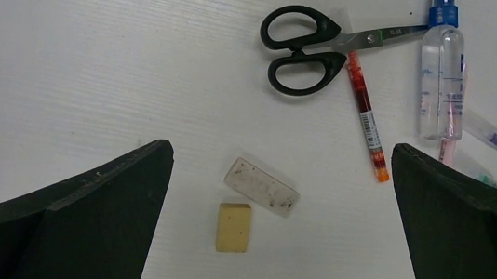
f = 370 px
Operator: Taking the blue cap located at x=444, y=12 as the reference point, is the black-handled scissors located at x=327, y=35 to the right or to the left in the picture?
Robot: left
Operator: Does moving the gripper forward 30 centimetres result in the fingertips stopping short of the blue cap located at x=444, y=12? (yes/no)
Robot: no
